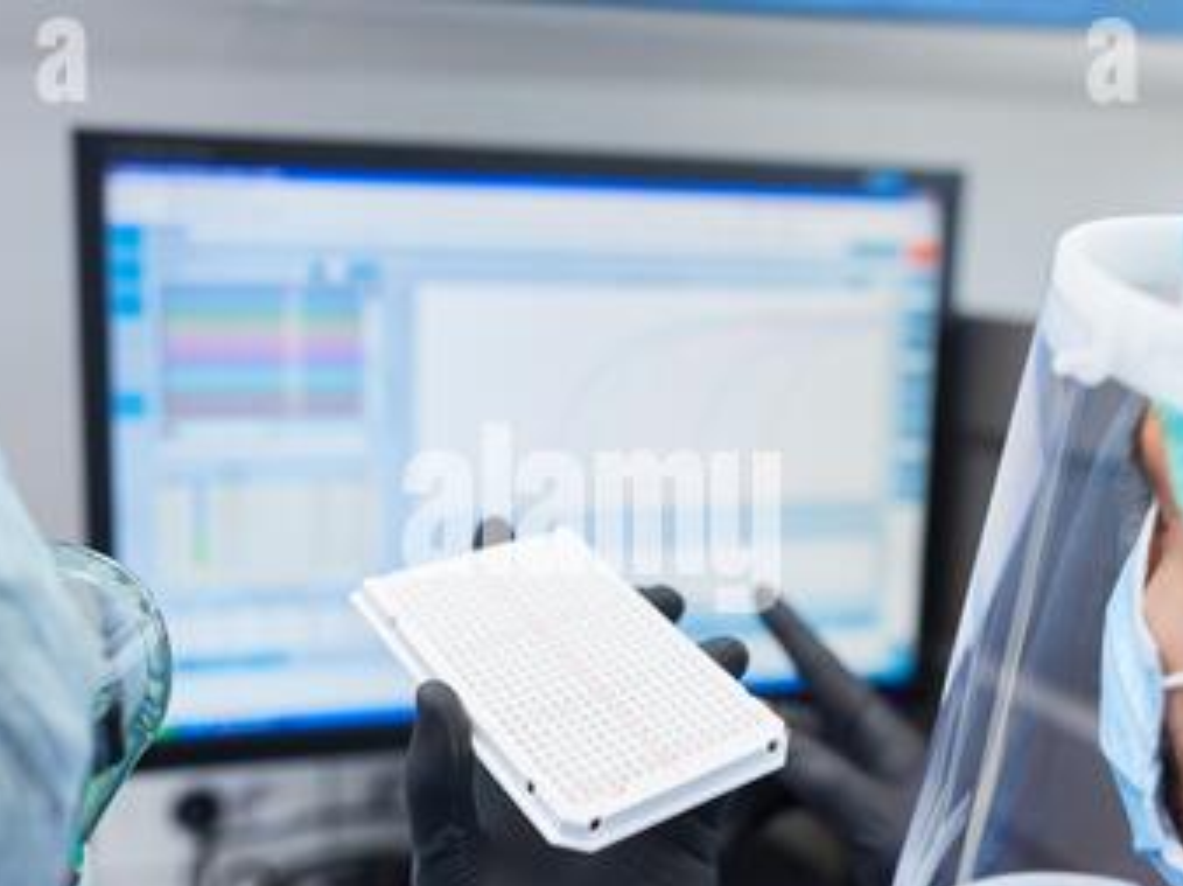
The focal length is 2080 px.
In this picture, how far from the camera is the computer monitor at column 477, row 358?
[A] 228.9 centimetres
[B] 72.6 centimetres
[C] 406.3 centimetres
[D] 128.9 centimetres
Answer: [D] 128.9 centimetres
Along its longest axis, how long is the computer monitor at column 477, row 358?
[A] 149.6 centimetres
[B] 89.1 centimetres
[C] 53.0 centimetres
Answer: [C] 53.0 centimetres
